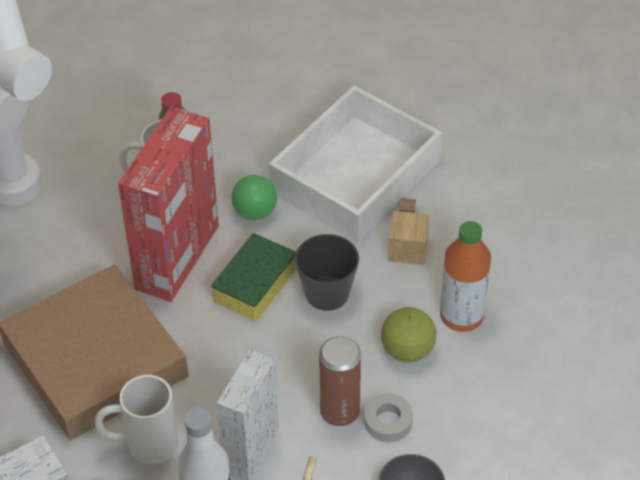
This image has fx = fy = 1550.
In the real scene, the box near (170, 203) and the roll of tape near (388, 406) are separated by 1.3ft, point to point.
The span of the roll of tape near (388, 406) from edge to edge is 0.2ft.
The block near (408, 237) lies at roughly 7.1ft from the camera.
